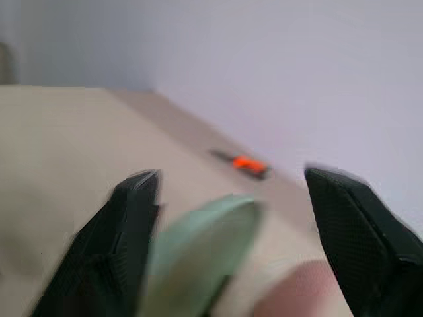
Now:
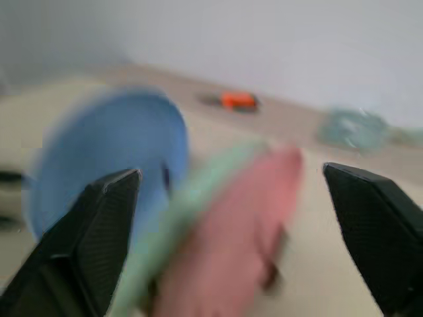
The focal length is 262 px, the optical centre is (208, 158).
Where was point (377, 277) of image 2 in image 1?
on the gripper
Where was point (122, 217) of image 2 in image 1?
on the gripper
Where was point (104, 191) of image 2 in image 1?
on the gripper
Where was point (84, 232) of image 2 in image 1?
on the gripper
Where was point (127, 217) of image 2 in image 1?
on the gripper
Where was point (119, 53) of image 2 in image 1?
[146, 81]
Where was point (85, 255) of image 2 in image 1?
on the gripper
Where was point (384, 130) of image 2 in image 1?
hidden
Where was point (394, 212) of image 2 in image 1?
on the gripper
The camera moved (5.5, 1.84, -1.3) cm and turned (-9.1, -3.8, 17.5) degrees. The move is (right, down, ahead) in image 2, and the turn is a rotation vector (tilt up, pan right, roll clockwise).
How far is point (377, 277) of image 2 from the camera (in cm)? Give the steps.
In image 1: it moves with the camera, so can't triangulate
Depth ≈ 7.1 cm
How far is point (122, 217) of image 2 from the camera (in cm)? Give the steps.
In image 1: it moves with the camera, so can't triangulate
Depth ≈ 8.2 cm
